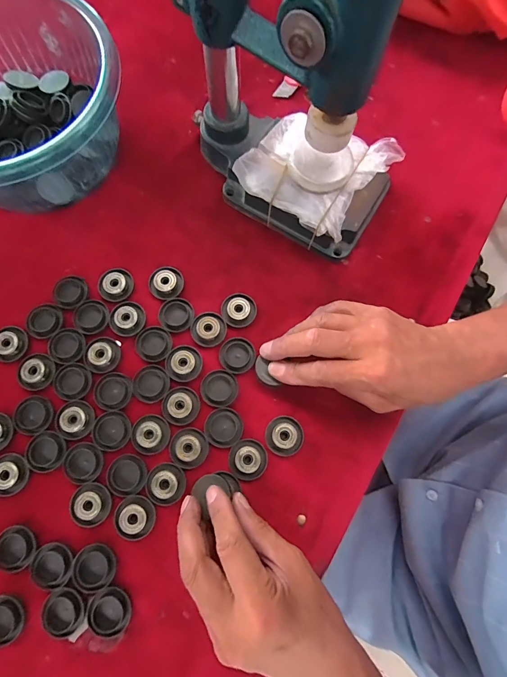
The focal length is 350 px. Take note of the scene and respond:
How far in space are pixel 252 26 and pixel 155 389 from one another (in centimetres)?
28.8

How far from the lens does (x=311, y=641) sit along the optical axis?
21.4 centimetres

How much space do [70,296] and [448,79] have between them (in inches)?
19.41

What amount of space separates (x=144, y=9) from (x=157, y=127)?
0.551ft

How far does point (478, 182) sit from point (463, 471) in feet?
1.016

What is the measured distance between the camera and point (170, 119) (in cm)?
39.7

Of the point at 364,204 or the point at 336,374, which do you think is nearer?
the point at 336,374

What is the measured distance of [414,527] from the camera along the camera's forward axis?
15.08 inches

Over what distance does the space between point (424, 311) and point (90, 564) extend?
1.204 feet

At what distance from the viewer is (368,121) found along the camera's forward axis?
405 mm

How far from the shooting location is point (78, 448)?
29.9 cm

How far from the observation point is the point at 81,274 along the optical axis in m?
0.343

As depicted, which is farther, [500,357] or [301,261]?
[301,261]

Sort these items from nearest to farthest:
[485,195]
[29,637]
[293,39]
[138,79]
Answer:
[293,39] → [29,637] → [485,195] → [138,79]

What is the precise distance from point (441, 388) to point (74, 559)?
0.322m

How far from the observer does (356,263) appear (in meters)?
0.352

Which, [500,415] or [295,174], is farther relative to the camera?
[500,415]

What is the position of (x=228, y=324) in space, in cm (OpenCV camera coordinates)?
(-2.3, -1.3, 32.8)

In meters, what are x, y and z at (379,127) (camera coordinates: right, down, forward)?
(0.146, -0.244, 0.404)

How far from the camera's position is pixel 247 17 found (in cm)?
24.3

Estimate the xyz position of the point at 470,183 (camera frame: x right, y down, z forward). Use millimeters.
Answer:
(236, -168, 379)

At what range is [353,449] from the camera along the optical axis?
306mm

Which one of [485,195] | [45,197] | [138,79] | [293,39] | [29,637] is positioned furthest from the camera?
[138,79]
